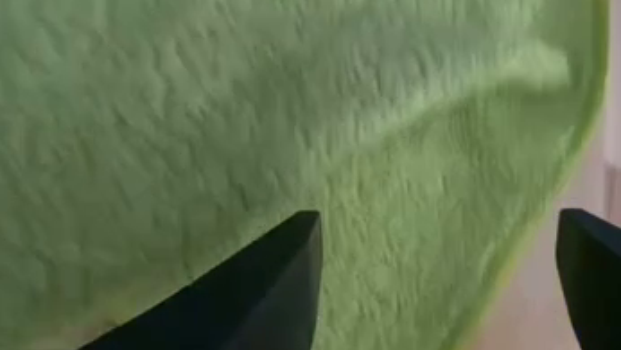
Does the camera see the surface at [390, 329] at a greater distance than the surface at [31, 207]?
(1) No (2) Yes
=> 2
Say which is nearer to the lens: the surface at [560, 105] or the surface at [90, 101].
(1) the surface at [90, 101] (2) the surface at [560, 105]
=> 1
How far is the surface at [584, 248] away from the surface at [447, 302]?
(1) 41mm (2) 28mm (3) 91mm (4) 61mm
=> 4
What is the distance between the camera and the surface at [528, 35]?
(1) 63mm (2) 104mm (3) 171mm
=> 3
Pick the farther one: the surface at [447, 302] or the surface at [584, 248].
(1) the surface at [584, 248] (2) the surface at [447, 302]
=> 2
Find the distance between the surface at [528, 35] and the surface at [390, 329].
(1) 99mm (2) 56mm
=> 1
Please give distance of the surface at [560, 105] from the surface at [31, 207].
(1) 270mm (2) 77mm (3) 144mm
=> 3
